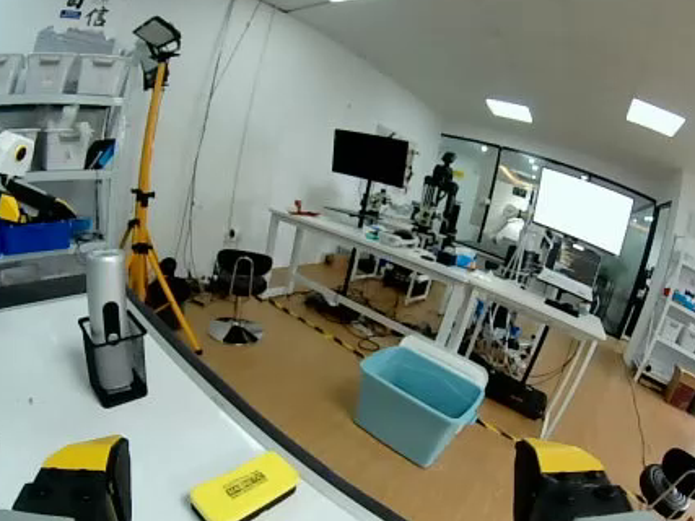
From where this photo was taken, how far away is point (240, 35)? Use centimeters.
241.0 cm
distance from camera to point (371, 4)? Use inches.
95.3 in
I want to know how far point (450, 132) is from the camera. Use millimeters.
5721 mm
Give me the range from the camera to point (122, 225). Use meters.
2.097 m
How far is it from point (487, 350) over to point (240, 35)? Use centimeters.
339.7 cm
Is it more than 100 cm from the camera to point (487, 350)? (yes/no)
yes
